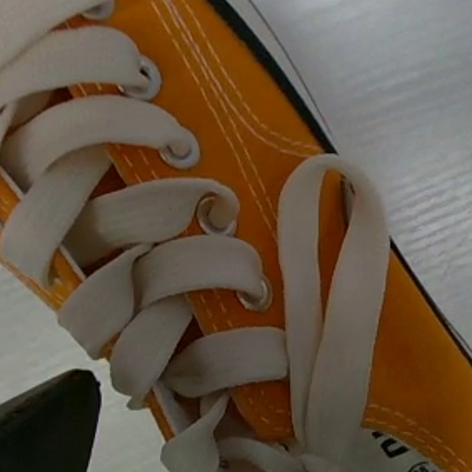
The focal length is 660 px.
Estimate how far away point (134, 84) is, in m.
0.128
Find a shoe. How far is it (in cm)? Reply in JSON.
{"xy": [59, 74], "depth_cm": 12.1}
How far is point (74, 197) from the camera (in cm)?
12.5
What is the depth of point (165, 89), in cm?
13.6
